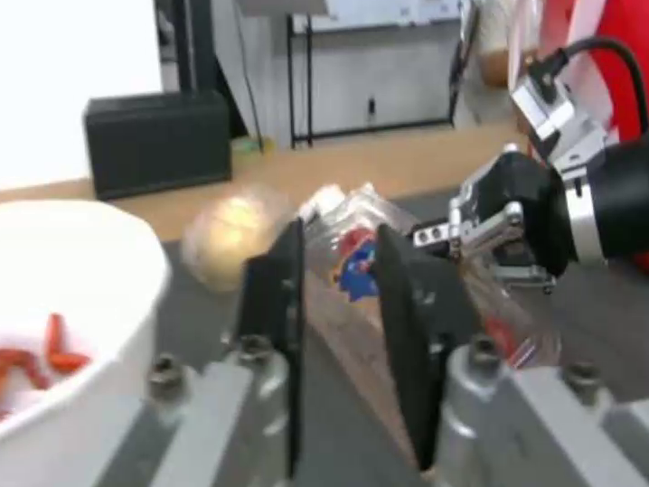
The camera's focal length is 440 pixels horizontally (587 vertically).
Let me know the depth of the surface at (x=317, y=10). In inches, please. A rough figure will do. 73in
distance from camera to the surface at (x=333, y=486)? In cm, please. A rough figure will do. 26cm
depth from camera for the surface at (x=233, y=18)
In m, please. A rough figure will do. 2.96m
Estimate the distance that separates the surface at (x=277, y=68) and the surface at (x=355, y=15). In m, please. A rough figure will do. 0.61m
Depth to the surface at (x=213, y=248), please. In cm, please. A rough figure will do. 41cm
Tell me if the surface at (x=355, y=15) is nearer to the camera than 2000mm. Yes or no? no
